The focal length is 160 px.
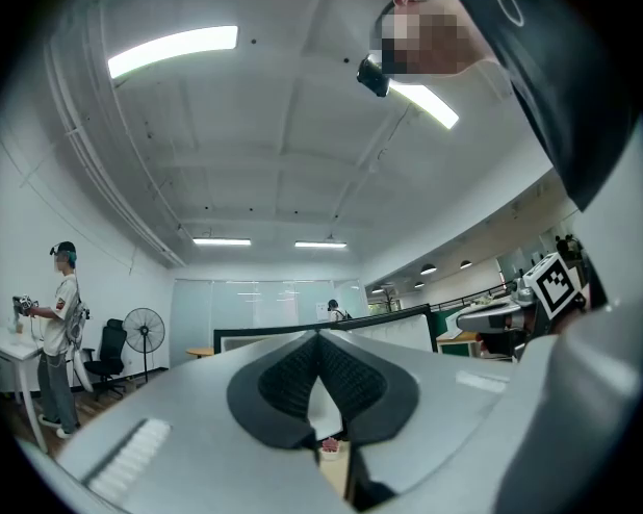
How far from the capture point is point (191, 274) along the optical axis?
12.309ft

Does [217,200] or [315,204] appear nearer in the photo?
[217,200]

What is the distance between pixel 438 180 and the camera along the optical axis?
305.5 centimetres

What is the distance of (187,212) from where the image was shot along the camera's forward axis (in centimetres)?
291.9

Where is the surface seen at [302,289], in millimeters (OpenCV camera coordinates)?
(-592, 1010, 4737)

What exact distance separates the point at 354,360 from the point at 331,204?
3.93m

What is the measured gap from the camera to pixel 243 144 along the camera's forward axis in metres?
2.10

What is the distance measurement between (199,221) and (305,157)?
114.69 inches

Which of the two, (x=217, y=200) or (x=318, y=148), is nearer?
(x=318, y=148)

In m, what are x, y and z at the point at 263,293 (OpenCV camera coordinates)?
(-1.672, 1.071, 4.329)

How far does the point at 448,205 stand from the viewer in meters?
2.98

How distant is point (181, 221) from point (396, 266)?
5914mm

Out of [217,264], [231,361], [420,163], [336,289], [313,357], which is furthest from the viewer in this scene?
[336,289]

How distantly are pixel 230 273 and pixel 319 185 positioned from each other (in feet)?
11.31

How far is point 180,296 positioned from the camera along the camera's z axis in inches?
133.62

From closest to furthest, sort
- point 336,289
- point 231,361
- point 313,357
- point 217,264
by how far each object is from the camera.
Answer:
1. point 231,361
2. point 313,357
3. point 217,264
4. point 336,289

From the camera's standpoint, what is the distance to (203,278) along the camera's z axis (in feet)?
12.62

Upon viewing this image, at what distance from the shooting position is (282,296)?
4479 millimetres

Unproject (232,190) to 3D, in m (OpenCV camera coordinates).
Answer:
(-1.820, -1.358, 2.835)

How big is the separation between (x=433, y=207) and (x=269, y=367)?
455.6 cm

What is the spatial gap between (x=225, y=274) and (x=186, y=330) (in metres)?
1.87

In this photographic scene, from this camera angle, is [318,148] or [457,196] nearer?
[318,148]

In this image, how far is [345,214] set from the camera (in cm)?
413.0
